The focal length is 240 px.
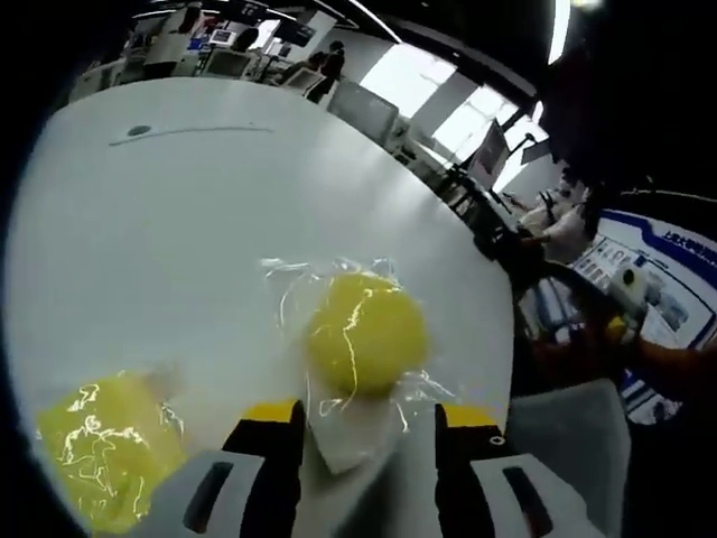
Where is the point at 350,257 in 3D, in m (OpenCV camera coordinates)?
(-0.020, -0.036, 0.232)

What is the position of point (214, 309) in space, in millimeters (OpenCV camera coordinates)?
(-97, 10, 124)

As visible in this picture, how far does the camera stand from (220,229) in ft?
0.519

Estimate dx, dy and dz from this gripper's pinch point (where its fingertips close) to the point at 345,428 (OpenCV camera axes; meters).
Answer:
(-0.013, 0.034, 0.006)

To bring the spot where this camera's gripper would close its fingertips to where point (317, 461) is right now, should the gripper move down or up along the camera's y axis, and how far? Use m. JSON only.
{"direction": "down", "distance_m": 0.044}

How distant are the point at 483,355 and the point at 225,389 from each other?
283mm

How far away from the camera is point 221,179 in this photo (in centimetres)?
18.8

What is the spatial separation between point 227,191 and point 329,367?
0.634 ft

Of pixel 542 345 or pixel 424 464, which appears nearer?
pixel 424 464

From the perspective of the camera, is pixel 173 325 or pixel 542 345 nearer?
pixel 173 325

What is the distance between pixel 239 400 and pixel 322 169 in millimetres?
326

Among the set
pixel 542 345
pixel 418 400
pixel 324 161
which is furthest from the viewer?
pixel 542 345

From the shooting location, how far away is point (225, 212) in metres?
0.170

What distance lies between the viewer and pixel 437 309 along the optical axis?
270mm

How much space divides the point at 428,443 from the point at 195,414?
16.1cm

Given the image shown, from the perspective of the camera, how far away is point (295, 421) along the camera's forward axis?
8.4 cm

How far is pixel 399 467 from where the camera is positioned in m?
0.130

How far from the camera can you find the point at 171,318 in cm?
10.3

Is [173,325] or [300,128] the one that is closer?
[173,325]

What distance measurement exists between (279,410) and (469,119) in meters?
4.956

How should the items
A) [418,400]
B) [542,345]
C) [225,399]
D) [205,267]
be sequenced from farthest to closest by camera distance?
[542,345] > [418,400] > [205,267] > [225,399]

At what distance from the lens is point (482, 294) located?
391 mm

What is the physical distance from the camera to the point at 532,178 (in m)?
3.214

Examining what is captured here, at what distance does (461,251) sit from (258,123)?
1.554 feet

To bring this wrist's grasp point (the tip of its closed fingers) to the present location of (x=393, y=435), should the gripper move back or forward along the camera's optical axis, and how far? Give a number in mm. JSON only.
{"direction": "forward", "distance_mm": 20}

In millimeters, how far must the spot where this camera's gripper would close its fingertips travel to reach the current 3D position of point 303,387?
40

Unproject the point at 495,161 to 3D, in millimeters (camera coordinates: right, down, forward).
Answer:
(499, -525, 742)
